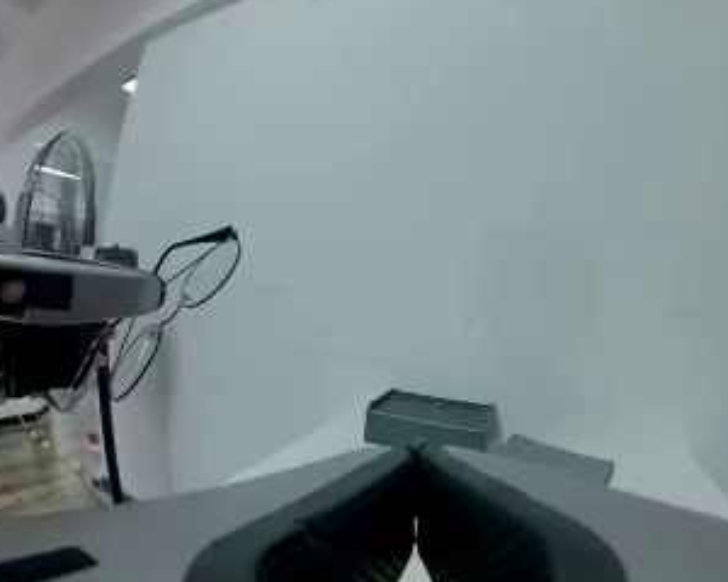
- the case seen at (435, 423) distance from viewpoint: 70.7 cm
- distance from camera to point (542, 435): 73.8 cm
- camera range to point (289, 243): 104.6 cm
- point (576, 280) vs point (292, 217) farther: Point (292, 217)
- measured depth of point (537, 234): 74.4 cm
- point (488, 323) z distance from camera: 79.4 cm
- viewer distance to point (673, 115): 59.2 cm
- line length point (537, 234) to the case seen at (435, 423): 46.1 cm
